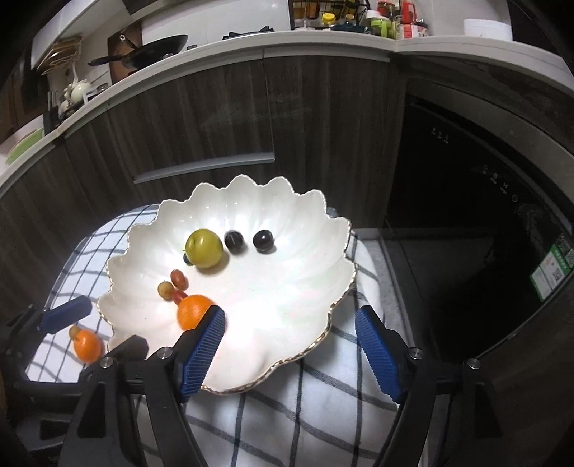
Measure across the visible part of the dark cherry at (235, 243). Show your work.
Physical size ≈ 3.4 cm
Edge pixels: (228, 231), (241, 253)
Apparent size = √((241 - 228)² + (253 - 231)²) = 26 px
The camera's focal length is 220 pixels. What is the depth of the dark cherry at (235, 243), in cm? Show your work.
Distance from the camera = focal length × physical size / apparent size = 220 × 3.4 / 26 = 28.8 cm
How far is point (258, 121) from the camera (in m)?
0.585
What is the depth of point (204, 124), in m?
0.581
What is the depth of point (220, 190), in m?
0.311
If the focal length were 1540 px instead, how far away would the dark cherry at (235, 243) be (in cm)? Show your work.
Distance from the camera = focal length × physical size / apparent size = 1540 × 3.4 / 26 = 201.4 cm
